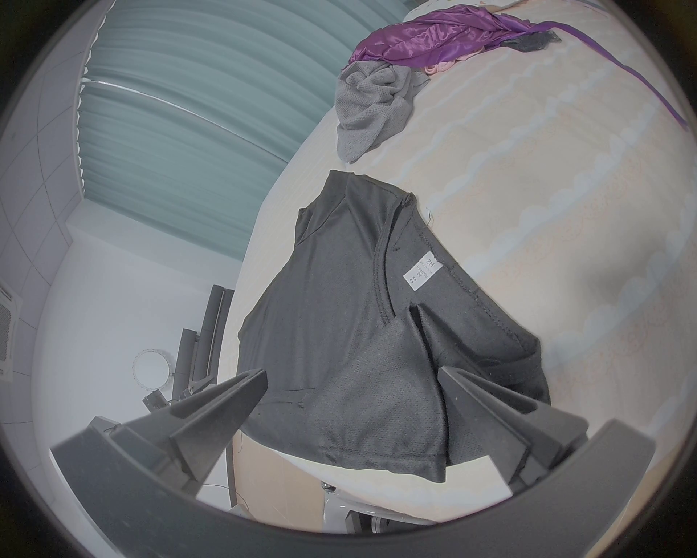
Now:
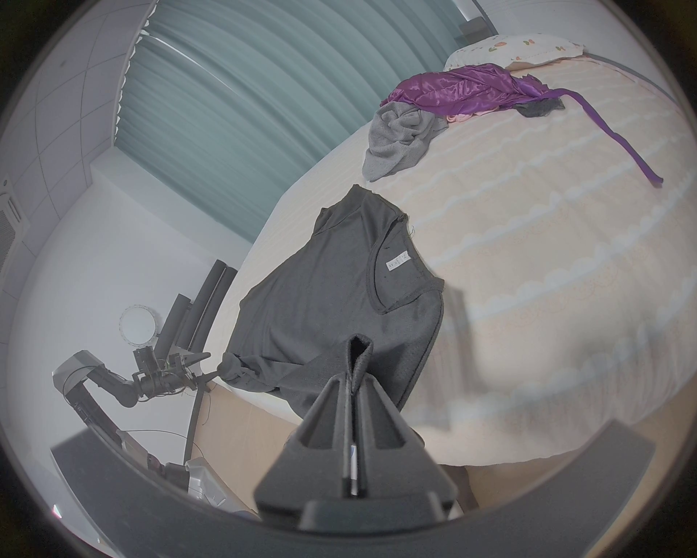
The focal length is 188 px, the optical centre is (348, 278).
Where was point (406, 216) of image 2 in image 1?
[413, 196]
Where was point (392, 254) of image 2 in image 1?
[408, 259]
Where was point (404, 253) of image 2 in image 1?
[428, 256]
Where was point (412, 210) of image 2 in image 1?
[420, 185]
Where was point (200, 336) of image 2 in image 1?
[213, 366]
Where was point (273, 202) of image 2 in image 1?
[255, 213]
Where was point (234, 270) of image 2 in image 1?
[232, 292]
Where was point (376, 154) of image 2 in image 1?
[351, 127]
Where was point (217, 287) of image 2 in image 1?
[219, 312]
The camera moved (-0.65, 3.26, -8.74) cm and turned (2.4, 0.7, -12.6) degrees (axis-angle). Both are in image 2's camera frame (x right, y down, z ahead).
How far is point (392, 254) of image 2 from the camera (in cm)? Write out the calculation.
In image 1: (408, 259)
Lens distortion: small
Without the rotation = (408, 259) rotated by (-2.4, -0.7, 12.6) degrees = (407, 280)
Disparity in y = 280 - 254 = 26 px
Pixels from centre = 280 - 278 = 2 px
Depth = (focal length * move down - pixels from centre * move ahead) / disparity = (188 * 3.26 - 2 * (-8.74)) / 26 = (612.88 - (-17.48)) / 26 = 630.36 / 26 = 24.2 cm
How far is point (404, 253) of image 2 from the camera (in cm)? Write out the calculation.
In image 1: (428, 256)
Lens distortion: small
Without the rotation = (428, 256) rotated by (-2.4, -0.7, 12.6) degrees = (427, 282)
Disparity in y = 282 - 253 = 29 px
Pixels from centre = 282 - 278 = 4 px
Depth = (focal length * move down - pixels from centre * move ahead) / disparity = (188 * 3.26 - 4 * (-8.74)) / 29 = (612.88 - (-34.96)) / 29 = 647.84 / 29 = 22.3 cm
